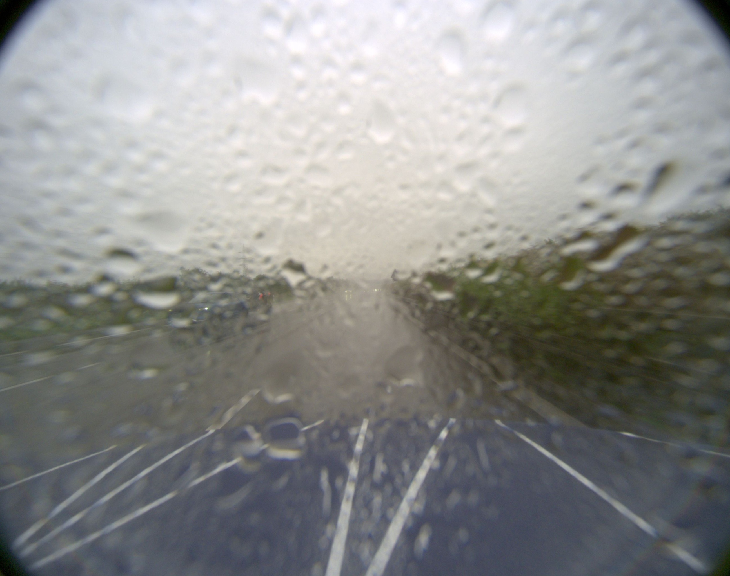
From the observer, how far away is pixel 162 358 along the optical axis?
258 inches

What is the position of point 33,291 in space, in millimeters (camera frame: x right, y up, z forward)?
(-19168, -30, 14740)

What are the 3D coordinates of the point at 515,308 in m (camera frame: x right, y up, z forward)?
(2.46, -0.30, 4.23)

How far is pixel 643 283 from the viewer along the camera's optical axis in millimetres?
3205

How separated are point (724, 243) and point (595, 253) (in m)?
1.19

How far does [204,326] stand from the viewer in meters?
11.2

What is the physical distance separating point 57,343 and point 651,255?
24341mm

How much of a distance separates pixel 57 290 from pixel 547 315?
25.0 metres

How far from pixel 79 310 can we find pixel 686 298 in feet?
83.2

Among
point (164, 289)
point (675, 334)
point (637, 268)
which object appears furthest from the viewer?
point (164, 289)

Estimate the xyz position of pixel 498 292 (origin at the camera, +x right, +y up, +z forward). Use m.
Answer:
(2.50, -0.03, 4.87)

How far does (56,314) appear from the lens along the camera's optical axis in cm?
1471

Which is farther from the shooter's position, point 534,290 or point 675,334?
point 534,290

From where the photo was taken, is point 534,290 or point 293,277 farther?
point 293,277

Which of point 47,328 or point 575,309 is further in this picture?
point 47,328

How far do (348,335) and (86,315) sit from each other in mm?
18941

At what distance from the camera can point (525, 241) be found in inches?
198

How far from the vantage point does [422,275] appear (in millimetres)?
17703

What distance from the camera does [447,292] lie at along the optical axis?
7.94 metres

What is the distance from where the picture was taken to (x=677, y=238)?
3189 millimetres

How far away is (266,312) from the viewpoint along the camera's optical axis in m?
16.8

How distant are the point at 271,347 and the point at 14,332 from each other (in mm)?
14569

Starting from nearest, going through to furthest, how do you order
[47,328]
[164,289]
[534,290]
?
[534,290] → [47,328] → [164,289]
